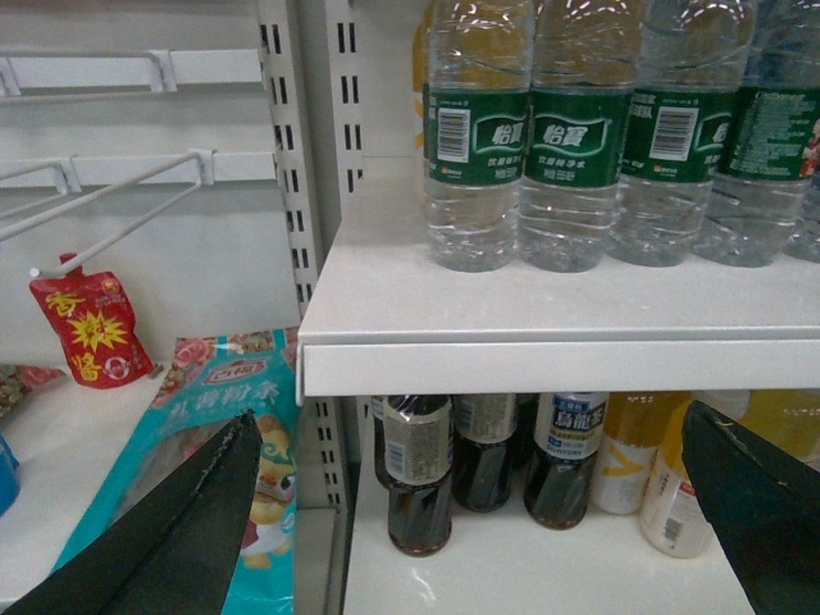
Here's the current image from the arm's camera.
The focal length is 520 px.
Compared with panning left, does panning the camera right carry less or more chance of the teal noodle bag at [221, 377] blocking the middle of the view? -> less
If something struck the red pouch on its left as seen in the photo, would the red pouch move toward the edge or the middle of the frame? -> the middle
